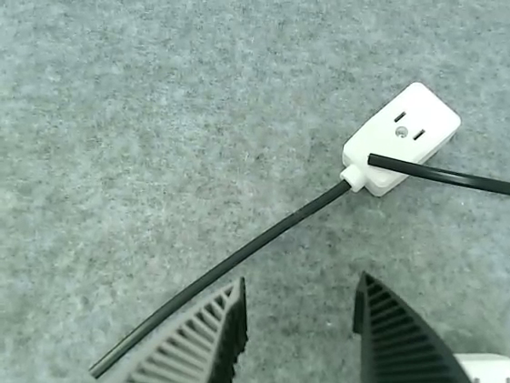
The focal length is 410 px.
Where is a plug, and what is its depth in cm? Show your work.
Pixel: (415, 125)
Edge pixels: (350, 183), (441, 100)
Apparent size = √((441 - 350)² + (183 - 100)²) = 123 px
Real size ≈ 5.6 cm
Depth = focal length × real size / apparent size = 410 × 5.6 / 123 = 18.7 cm
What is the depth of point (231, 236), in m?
0.18
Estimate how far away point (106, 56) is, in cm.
21.2
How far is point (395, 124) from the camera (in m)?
0.19
